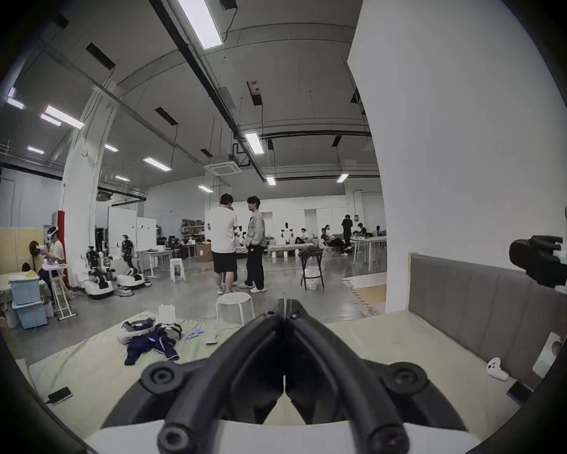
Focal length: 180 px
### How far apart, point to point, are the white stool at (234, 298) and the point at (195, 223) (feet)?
Roughly 29.6 ft in a straight line.

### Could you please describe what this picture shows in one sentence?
A black robotic gripper is in the foreground of a large, bright indoor workspace, with two people standing in the middle and others farther back.

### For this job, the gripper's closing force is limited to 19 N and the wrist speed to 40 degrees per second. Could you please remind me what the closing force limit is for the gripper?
The gripper's closing force is limited to 19 N.

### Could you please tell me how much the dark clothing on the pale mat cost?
Sorry, the photo can't show its price.

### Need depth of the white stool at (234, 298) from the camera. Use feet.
The camera is 5.1 ft from the white stool at (234, 298).

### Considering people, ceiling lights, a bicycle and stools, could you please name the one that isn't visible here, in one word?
Bicycle

